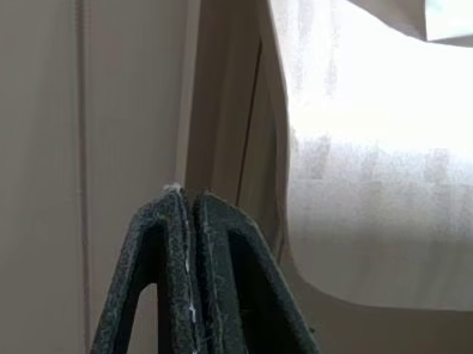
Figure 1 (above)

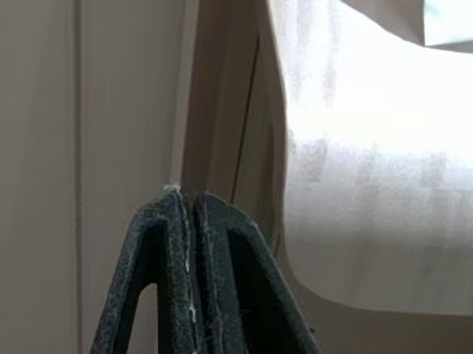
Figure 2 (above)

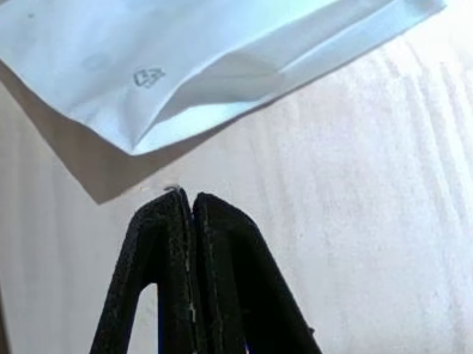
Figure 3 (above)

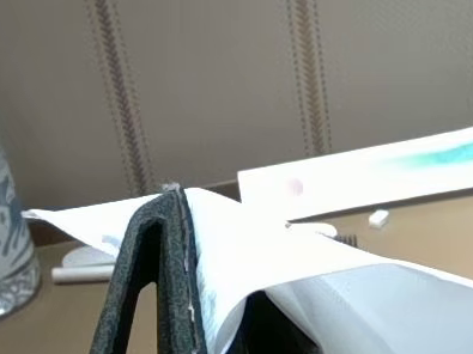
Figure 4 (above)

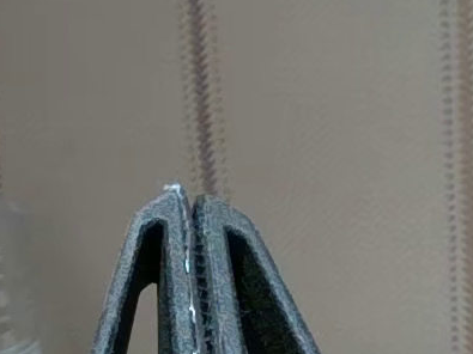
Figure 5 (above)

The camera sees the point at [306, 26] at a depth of 38 centimeters.
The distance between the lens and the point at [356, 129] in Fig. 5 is 39 centimeters.
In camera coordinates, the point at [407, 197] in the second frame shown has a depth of 27 centimeters.
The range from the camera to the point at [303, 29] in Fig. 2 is 30 centimeters.
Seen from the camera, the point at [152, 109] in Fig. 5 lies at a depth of 40 centimeters.
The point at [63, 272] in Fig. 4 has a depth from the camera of 45 centimeters.
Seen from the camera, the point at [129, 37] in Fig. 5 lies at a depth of 40 centimeters.
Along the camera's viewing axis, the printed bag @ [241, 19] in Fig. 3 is 31 centimeters out.
